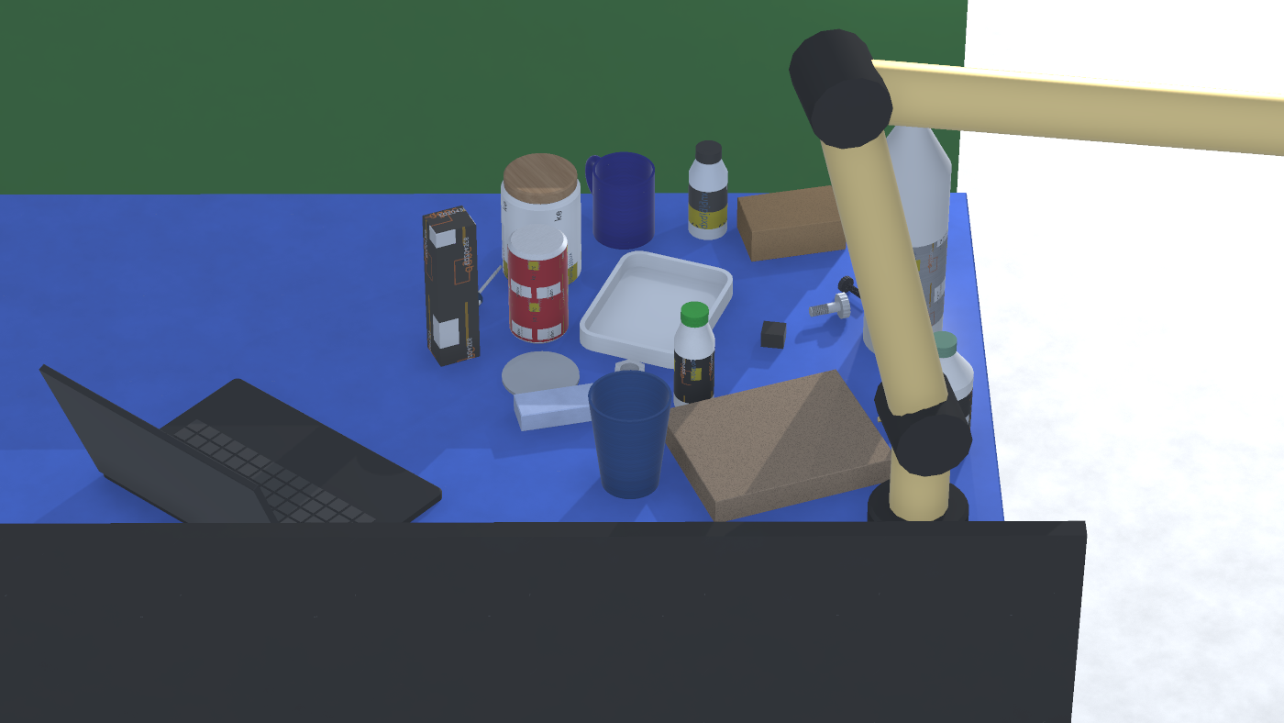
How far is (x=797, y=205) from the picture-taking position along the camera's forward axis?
15.301ft

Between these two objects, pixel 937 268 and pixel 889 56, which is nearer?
pixel 937 268

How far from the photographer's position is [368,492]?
4303 mm

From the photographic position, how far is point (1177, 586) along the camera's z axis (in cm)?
543.0

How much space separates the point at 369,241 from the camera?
15.353 feet

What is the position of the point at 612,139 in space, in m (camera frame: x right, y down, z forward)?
(-0.036, -0.271, 4.975)

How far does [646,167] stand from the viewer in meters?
4.666

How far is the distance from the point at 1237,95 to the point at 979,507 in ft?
1.820

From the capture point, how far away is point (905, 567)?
362.4 cm

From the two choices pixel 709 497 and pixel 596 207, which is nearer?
pixel 709 497

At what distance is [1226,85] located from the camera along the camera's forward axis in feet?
20.926

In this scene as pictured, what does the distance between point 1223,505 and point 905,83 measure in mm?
1812

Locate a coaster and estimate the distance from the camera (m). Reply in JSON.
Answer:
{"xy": [539, 372], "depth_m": 4.479}

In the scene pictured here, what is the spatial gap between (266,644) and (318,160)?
1409 mm

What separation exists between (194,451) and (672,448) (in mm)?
558

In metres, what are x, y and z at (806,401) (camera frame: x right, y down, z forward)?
(0.177, 0.043, 4.395)

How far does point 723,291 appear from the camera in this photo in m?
4.569

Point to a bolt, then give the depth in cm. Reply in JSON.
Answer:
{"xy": [833, 307], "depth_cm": 455.0}

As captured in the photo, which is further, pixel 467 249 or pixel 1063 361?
pixel 1063 361
